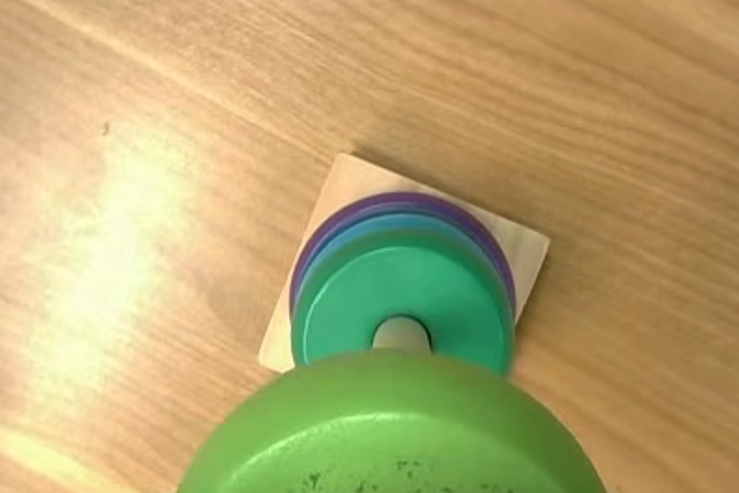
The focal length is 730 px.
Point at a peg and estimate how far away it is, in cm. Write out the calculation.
Pixel: (402, 333)
Edge pixels: (375, 330), (427, 337)
Apparent span = √((427 − 375)² + (337 − 330)²) = 52 px
True span ≈ 1.3 cm
Depth = focal length × true span / apparent span = 730 × 1.3 / 52 = 18.2 cm
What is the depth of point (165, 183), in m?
0.279
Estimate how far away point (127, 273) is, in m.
0.284
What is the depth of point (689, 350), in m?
0.284
